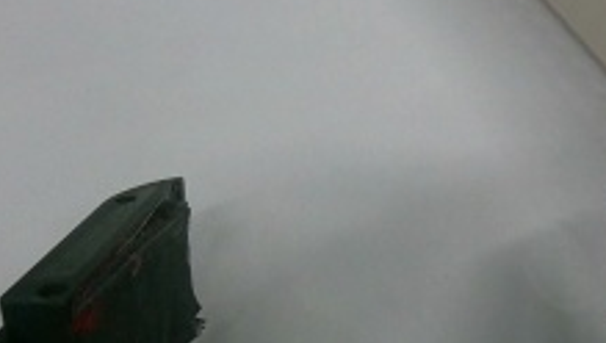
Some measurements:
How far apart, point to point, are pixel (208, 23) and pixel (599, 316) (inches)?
4
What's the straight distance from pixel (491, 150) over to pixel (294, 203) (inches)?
2
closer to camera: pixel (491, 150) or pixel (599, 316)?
pixel (599, 316)
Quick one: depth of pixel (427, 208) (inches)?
5
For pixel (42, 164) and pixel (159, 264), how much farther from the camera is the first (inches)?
2
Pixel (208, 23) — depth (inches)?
6
